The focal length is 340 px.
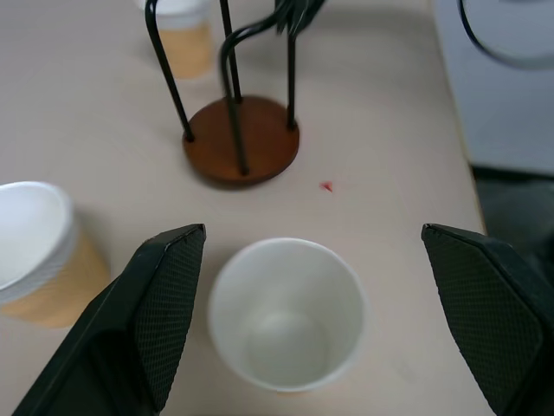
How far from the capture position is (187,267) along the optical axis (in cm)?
8.7

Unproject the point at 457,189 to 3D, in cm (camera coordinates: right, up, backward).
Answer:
(16.0, 1.8, -30.1)

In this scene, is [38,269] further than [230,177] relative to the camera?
No

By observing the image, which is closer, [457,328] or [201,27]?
[457,328]

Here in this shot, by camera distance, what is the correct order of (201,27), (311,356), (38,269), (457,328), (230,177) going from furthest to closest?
1. (201,27)
2. (230,177)
3. (311,356)
4. (38,269)
5. (457,328)

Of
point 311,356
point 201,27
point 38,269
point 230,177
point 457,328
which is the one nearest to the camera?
point 457,328

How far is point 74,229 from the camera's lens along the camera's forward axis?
0.20 m

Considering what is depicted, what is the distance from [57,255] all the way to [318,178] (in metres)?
0.21

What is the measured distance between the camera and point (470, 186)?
0.993 ft

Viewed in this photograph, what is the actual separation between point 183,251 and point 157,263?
0.01 m

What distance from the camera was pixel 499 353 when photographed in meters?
0.07

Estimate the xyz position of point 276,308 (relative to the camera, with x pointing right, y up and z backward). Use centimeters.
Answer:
(0.0, -6.9, -23.9)

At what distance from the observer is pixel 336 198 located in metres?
0.30

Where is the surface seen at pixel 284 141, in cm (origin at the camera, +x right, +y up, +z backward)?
(0.7, 6.1, -31.1)

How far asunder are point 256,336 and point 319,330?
43mm

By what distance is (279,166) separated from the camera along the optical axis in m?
0.29

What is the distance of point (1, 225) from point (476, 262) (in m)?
0.26

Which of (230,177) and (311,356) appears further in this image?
(230,177)

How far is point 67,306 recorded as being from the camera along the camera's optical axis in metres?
0.22

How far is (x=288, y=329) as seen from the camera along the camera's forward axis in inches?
9.27

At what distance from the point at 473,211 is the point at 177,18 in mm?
333

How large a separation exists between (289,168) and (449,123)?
0.18m

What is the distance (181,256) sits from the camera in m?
0.08
